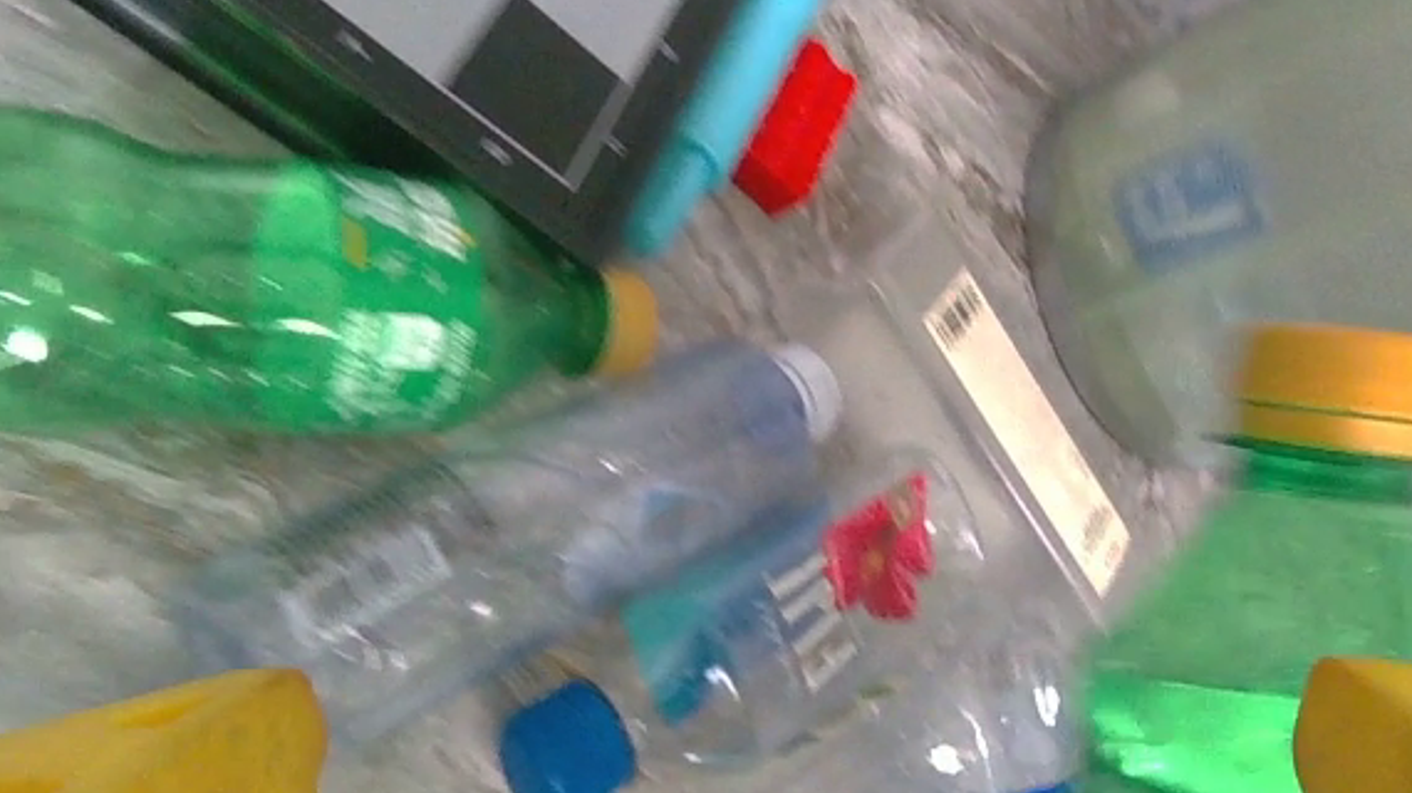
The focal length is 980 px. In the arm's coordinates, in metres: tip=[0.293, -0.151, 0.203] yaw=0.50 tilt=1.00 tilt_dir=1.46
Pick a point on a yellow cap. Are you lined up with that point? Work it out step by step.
Yellow cap: at (1343, 390)
Going straight down, the gripper lands at: (340, 691)
Offset right in the image ≈ 0.069 m
Offset up in the image ≈ 0.039 m
Image right, in the arm's axes = (cos(yaw), sin(yaw)) = (cos(0.50), sin(0.50)) = (0.878, 0.479)
Image up, in the arm's axes = (-sin(yaw), cos(yaw)) = (-0.479, 0.878)
Move = offset right × image right + offset up × image up = 0.069 × (0.878, 0.479) + 0.039 × (-0.479, 0.878) = (0.042, 0.067) m
New position = tip + move = (0.293, -0.151) + (0.042, 0.067) = (0.335, -0.084) m
Length of the move = √(0.042² + 0.067²) = 0.079 m
Lined up (within 0.02 m)? 0.079 ≥ 0.02, so no
